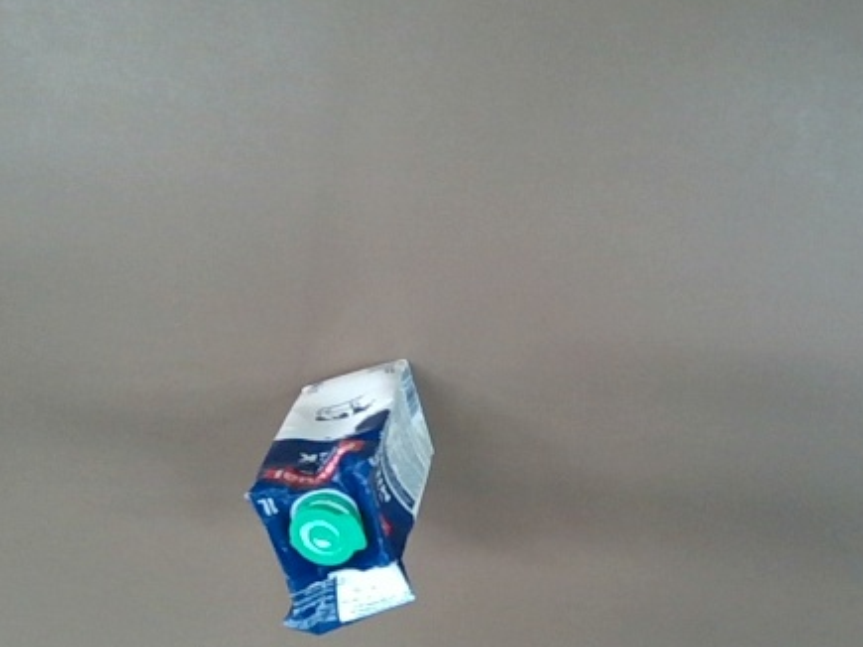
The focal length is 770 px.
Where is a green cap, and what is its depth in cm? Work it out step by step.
Position in the image: (324, 530)
Endpoints: (315, 493), (335, 564)
Span in the image = √((335 - 315)² + (564 - 493)²) = 74 px
True span ≈ 3.3 cm
Distance from the camera = focal length × true span / span in the image = 770 × 3.3 / 74 = 34.3 cm
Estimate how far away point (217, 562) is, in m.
0.566
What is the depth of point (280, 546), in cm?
34.4
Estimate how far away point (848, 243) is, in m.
0.482
